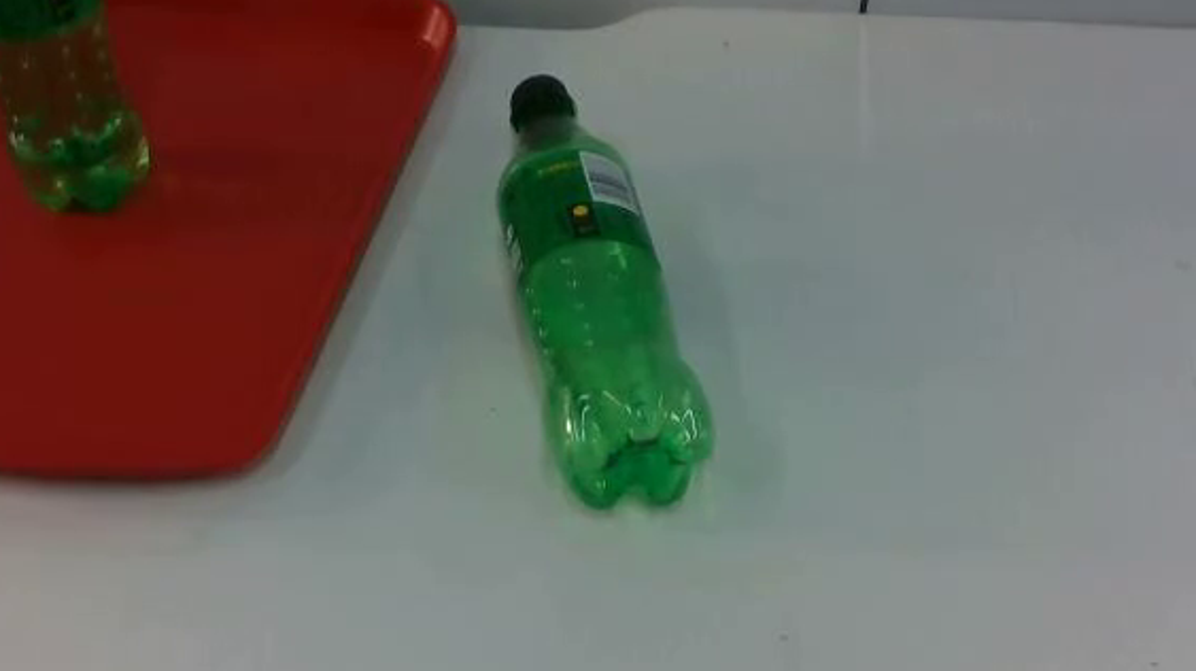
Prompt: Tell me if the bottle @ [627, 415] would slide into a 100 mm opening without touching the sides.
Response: Yes

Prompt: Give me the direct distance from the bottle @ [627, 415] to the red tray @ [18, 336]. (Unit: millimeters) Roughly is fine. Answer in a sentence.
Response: distance from the bottle @ [627, 415] to the red tray @ [18, 336] is roughly 275 mm

